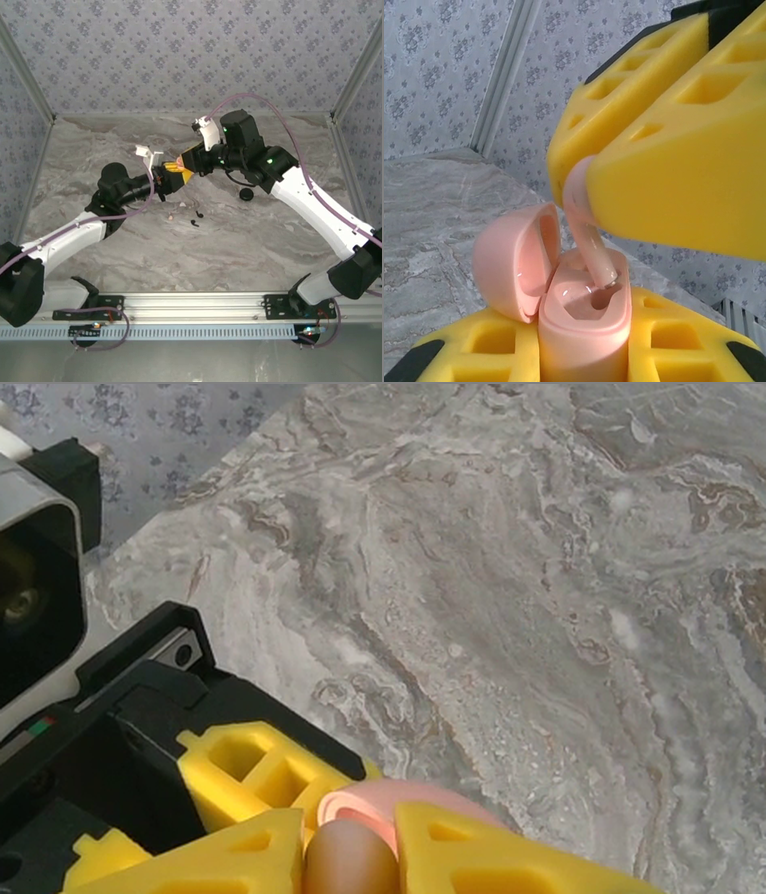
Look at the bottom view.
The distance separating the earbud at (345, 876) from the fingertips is 0.011 m.
